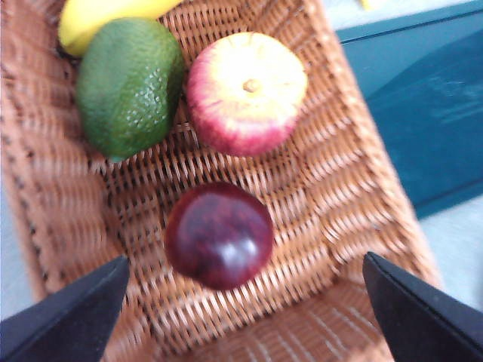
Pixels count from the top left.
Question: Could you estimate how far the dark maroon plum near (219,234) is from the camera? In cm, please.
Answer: approximately 17.0cm

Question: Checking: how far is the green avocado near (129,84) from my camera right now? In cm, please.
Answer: approximately 18.6cm

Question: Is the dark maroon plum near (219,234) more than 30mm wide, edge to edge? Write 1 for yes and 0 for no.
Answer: 1

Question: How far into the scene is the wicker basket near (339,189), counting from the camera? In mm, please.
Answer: approximately 223mm

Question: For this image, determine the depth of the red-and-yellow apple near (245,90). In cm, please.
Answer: approximately 18.4cm

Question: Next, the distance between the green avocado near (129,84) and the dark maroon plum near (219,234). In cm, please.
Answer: approximately 9.5cm

